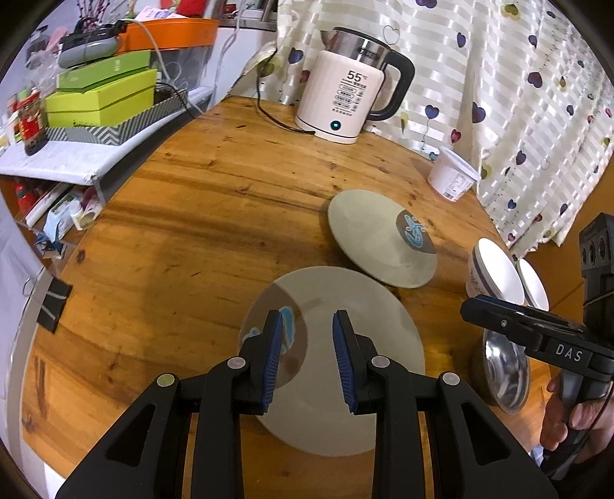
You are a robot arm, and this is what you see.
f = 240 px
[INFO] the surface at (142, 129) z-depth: 0.301 m
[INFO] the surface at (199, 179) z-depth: 0.258 m
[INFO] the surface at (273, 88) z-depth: 0.517 m
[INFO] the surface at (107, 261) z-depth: 0.162 m
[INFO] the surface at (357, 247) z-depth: 0.246 m
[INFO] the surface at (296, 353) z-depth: 0.163 m
